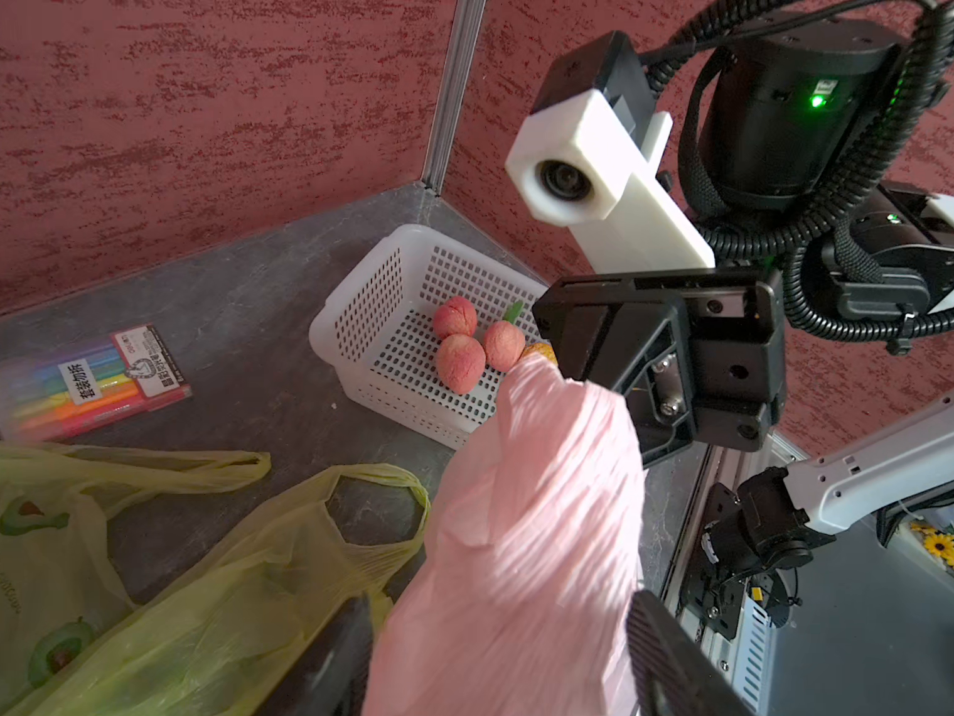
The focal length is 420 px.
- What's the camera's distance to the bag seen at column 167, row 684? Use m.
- 0.30m
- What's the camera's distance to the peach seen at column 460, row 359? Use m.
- 0.53m
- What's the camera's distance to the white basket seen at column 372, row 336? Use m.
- 0.55m
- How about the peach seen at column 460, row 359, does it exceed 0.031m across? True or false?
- true
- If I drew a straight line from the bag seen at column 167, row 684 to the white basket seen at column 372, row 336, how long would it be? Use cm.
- 36cm
